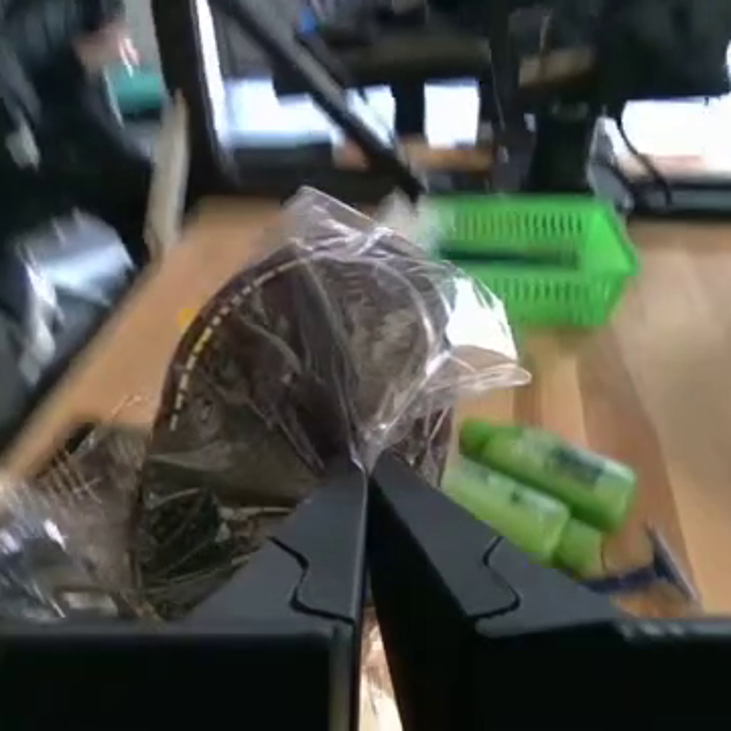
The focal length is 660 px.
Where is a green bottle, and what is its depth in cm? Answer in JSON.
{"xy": [565, 470], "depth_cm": 35.3}
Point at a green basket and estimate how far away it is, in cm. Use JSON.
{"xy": [543, 230], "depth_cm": 54.1}
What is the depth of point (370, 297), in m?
0.116
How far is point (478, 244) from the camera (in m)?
0.554
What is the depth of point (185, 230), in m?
0.654
